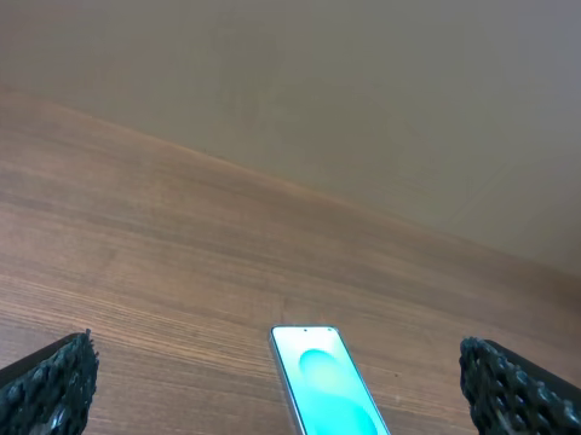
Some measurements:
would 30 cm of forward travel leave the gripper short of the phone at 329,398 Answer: No
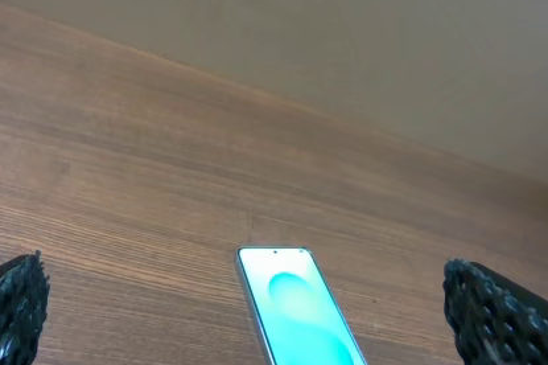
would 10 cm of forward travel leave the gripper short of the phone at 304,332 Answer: Yes
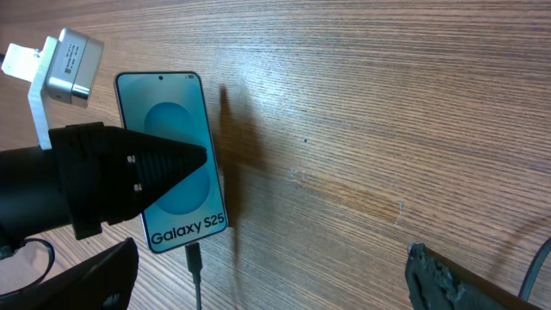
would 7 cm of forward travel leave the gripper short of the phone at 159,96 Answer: Yes
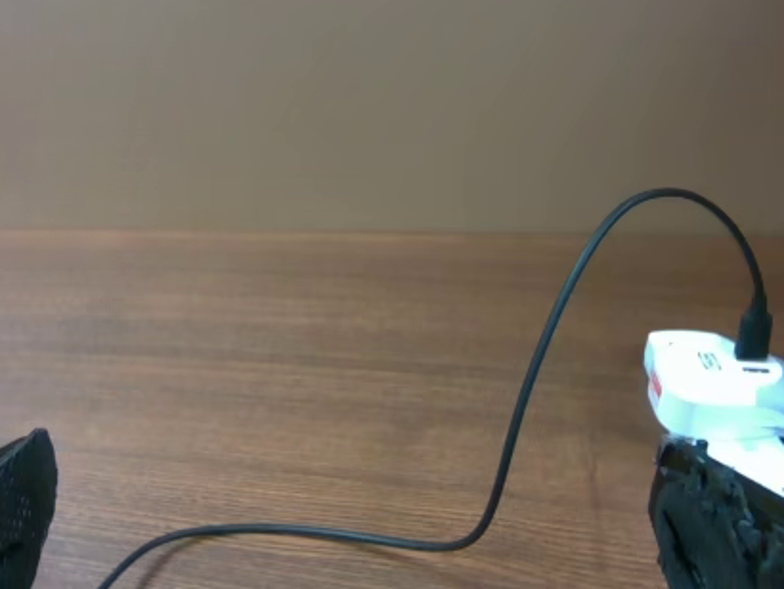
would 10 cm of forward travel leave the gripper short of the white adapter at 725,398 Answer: Yes
